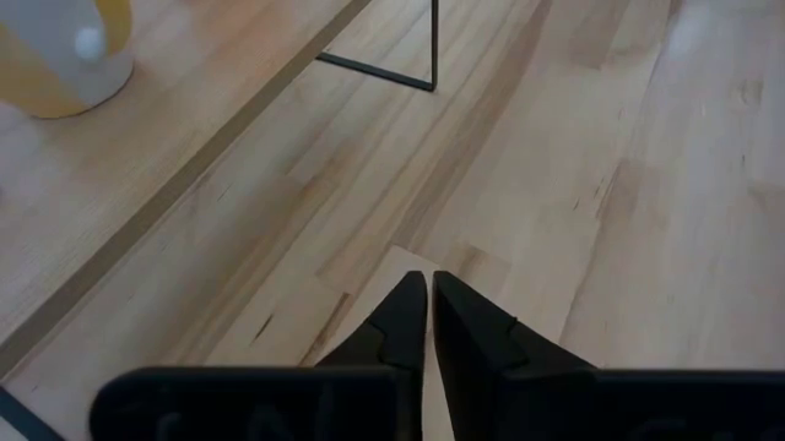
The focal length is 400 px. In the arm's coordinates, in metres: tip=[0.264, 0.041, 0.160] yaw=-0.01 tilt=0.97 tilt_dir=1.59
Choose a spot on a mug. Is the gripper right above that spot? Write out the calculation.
Mug: pixel (66, 61)
Where the gripper would land: (424, 414)
Error right in the image: about -0.150 m
Error up in the image: about 0.107 m
Image right, in the arm's axes = (cos(yaw), sin(yaw)) = (cos(-0.01), sin(-0.01)) = (1.000, -0.010)
Image up, in the arm's axes = (-sin(yaw), cos(yaw)) = (0.010, 1.000)
Move = error right * image right + error up * image up = -0.150 * (1.000, -0.010) + 0.107 * (0.010, 1.000) = (-0.149, 0.108) m
Target = tip + move = (0.264, 0.041) + (-0.149, 0.108) = (0.115, 0.149) m
Length of the move = sqrt((-0.149)^2 + 0.108^2) = 0.184 m
Lined up (within 0.02 m)? 0.184 >= 0.02, so no
